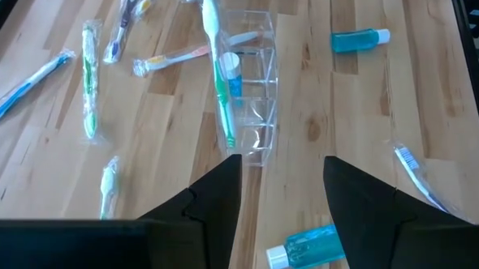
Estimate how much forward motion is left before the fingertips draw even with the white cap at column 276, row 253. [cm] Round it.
13 cm
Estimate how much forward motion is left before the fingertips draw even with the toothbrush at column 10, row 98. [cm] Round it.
23 cm
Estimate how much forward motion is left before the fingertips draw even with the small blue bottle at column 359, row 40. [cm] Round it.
33 cm
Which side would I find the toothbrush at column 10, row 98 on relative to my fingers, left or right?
left
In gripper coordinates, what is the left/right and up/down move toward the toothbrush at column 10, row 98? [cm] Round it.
left: 33 cm, down: 3 cm
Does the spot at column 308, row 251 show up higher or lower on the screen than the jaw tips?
lower
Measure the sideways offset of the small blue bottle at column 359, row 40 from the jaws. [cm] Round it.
right: 14 cm
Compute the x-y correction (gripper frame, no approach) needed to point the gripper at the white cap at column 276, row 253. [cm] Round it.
right: 1 cm, down: 18 cm
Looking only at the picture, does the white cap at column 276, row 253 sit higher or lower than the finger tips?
lower
